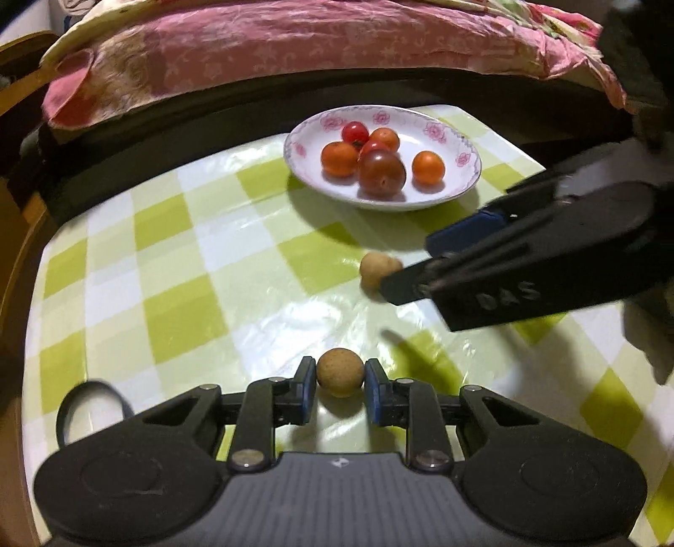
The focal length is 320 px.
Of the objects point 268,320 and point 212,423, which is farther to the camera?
point 268,320

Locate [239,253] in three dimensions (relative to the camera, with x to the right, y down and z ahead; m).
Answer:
(-0.075, -0.029, 0.229)

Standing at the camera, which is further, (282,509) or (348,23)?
(348,23)

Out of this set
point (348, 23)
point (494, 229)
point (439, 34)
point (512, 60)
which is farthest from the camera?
point (512, 60)

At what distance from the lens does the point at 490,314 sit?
9.7 centimetres

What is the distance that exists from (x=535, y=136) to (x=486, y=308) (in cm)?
69.3

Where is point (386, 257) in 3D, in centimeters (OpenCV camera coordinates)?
(3.1, -2.2, 20.2)

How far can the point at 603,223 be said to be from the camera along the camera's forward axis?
0.061 meters

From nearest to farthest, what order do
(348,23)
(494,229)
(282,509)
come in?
(282,509) → (494,229) → (348,23)

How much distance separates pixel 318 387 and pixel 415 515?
0.131 m

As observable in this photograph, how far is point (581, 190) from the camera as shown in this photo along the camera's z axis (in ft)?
0.308

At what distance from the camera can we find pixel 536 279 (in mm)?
77

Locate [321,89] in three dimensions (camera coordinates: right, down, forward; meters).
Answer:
(-0.021, -0.236, 0.310)

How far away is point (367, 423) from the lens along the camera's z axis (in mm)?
159

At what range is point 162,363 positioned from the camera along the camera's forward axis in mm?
173

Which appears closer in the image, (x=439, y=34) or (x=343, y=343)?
(x=343, y=343)

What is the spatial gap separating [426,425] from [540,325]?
0.172 meters

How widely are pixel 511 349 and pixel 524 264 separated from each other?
131 millimetres

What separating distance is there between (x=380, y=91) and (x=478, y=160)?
17.9 centimetres

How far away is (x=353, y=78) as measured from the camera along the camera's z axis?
0.320 metres

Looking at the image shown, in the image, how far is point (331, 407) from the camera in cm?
16.4

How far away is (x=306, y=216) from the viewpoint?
0.255 metres

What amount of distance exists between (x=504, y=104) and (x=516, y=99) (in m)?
0.042
